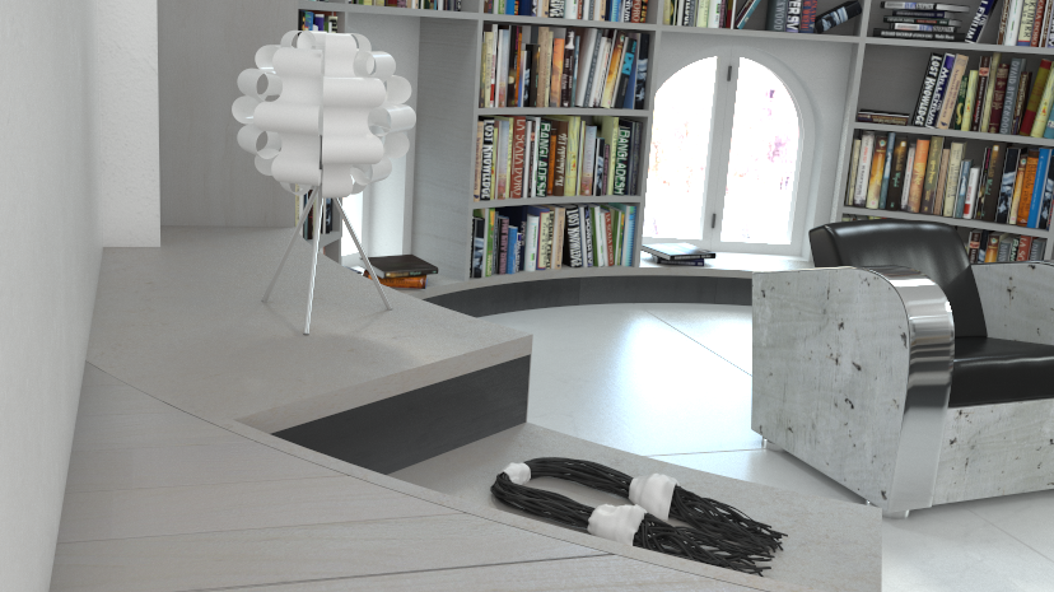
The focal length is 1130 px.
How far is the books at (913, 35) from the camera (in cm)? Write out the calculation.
Endpoints: (872, 32), (964, 37)
Real size ≈ 42.2 cm
Size in pixels = sqrt((964 - 872)^2 + (37 - 32)^2) = 92 px
Depth = focal length * real size / size in pixels = 1130 * 42.2 / 92 = 518.3 cm
